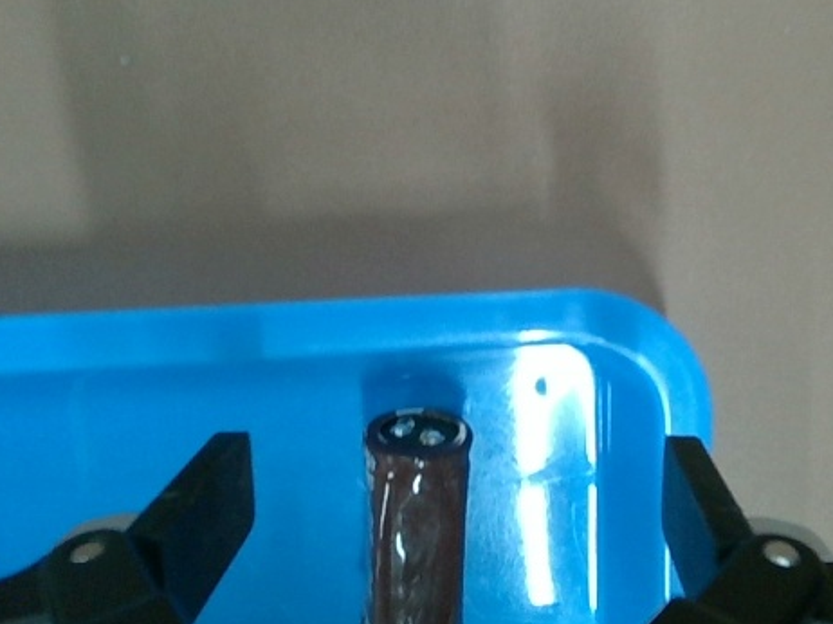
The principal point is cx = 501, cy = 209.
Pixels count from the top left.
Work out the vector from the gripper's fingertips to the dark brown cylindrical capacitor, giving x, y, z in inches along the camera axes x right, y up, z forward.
(-0.5, 0.0, 0.8)
